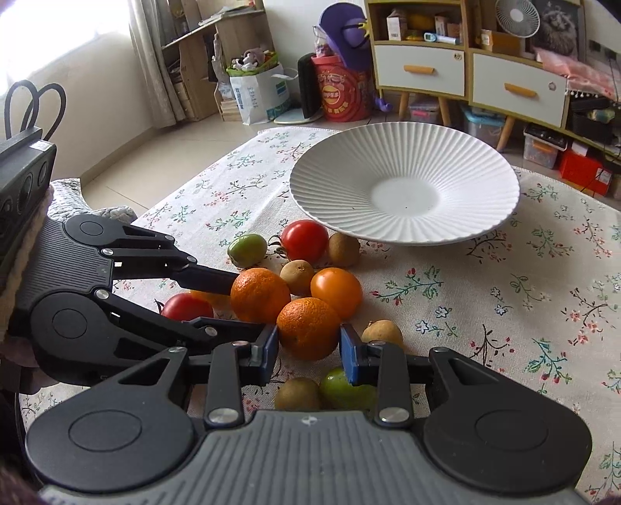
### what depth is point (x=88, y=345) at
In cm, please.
9.2

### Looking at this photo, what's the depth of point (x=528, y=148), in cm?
81.0

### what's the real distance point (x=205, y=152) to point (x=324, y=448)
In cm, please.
160.6

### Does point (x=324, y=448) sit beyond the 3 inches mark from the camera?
No.

